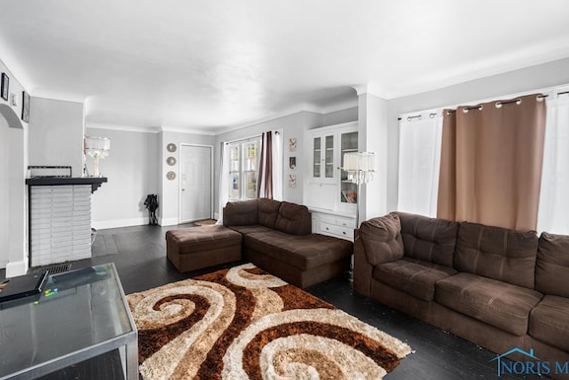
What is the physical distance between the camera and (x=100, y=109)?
492 centimetres

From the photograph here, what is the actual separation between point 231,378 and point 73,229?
152 inches

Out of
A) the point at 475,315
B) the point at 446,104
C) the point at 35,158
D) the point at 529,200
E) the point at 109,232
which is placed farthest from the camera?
the point at 109,232

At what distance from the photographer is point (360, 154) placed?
329 cm

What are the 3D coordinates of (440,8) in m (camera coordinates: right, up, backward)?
(1.08, 1.26, -1.86)

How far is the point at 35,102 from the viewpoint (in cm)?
389

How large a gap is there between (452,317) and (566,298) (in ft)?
2.71

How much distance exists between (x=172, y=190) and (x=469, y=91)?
254 inches

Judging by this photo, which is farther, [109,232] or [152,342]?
[109,232]

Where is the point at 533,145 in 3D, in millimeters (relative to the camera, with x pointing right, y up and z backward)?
(2301, 412, -2504)

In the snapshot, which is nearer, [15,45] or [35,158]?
[15,45]

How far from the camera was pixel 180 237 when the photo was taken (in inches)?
150

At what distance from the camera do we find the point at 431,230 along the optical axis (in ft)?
9.86

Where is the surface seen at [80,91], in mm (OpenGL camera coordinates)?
(-2911, 1408, -3874)

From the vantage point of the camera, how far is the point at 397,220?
3.23 meters

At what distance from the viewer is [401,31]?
217 centimetres

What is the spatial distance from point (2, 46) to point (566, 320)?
5005 millimetres

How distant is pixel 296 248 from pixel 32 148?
13.1 feet

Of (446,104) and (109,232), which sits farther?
(109,232)

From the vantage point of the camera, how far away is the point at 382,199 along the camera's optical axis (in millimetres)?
3747

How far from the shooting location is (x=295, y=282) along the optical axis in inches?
128

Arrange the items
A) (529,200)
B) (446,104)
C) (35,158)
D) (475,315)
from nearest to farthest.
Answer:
(475,315), (529,200), (446,104), (35,158)

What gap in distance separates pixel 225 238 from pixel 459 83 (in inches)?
140
